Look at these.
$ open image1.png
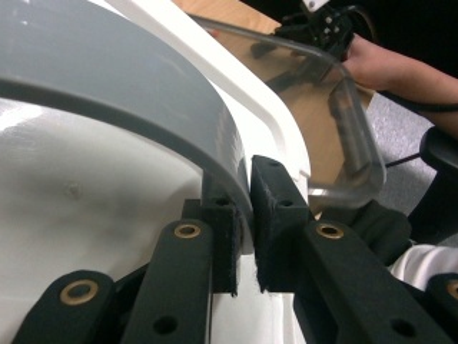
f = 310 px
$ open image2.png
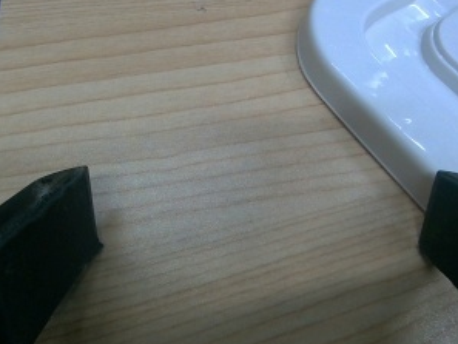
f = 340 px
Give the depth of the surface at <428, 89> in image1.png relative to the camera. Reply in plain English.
That's 438 millimeters.
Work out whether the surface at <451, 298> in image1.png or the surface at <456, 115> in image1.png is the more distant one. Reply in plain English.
It's the surface at <456, 115> in image1.png.
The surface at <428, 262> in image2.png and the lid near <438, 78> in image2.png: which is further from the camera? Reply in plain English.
It would be the lid near <438, 78> in image2.png.
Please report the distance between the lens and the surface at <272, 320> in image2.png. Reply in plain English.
Around 91 millimeters.
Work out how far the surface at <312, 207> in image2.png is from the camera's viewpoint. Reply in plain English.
Roughly 104 millimeters.
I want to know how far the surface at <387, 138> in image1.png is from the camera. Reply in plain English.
1431 millimeters from the camera.
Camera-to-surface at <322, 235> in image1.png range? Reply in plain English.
I'd say 72 millimeters.
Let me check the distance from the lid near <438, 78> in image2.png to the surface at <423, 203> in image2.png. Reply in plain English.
The distance is about 49 millimeters.
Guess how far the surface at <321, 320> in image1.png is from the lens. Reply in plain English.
Estimated at 67 millimeters.
